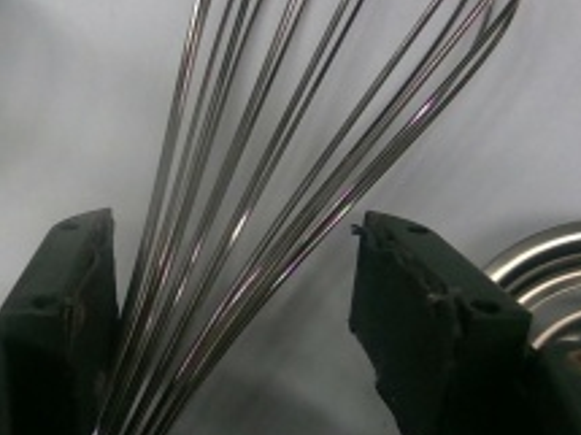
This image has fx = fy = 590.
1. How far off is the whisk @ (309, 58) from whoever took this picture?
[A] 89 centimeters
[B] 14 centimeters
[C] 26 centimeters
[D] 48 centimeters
B
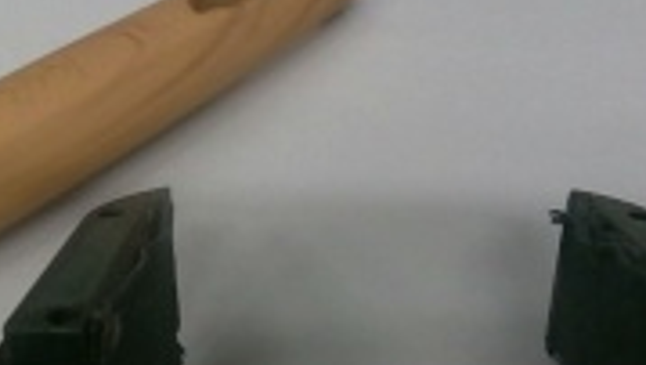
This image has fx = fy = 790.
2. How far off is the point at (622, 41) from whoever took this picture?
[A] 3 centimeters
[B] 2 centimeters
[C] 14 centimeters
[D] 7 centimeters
C
